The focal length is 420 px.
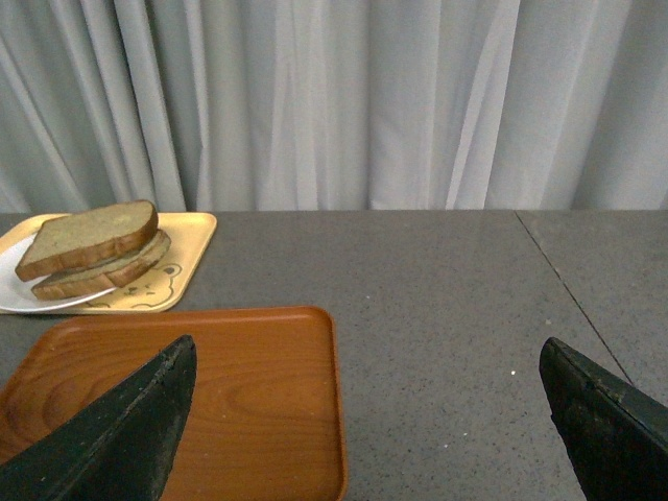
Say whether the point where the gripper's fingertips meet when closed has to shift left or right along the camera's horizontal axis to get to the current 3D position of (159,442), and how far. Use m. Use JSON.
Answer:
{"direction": "left", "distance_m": 0.043}

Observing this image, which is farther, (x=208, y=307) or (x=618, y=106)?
(x=618, y=106)

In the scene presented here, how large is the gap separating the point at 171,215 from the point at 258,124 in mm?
202

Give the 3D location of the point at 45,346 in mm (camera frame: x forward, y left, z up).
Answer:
(432, 303, -95)

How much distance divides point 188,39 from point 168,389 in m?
0.578

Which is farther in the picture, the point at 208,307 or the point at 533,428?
the point at 208,307

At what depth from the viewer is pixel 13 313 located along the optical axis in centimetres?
48.0

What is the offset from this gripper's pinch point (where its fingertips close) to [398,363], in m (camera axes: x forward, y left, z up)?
(0.309, -0.055, -0.084)

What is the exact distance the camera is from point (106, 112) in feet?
1.938

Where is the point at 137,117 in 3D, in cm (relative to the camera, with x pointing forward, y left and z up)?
(60.3, 28.8, 20.2)

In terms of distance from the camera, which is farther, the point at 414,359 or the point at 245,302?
the point at 245,302

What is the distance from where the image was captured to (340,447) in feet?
1.078

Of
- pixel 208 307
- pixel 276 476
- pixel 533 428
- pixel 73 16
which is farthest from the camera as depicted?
pixel 73 16

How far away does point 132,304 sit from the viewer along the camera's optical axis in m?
0.490

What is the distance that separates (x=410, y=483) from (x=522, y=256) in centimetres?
36.2

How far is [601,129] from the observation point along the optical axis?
62.3cm

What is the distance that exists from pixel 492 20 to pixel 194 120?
1.377 ft

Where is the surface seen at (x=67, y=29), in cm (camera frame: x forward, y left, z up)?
(52.6, 34.1, 28.9)

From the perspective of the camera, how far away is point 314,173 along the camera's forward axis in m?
0.647

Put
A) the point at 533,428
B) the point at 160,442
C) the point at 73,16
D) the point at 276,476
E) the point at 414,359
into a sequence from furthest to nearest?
the point at 73,16
the point at 414,359
the point at 533,428
the point at 276,476
the point at 160,442

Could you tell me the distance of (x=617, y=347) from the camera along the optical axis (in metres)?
0.426

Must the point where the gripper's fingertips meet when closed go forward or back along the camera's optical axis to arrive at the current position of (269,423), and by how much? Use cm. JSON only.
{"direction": "forward", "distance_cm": 25.4}

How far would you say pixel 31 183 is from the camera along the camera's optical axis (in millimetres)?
680

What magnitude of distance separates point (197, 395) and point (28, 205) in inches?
22.10

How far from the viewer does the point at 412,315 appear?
466 mm

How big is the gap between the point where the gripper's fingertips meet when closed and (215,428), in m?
0.300

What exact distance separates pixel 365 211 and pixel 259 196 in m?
0.174
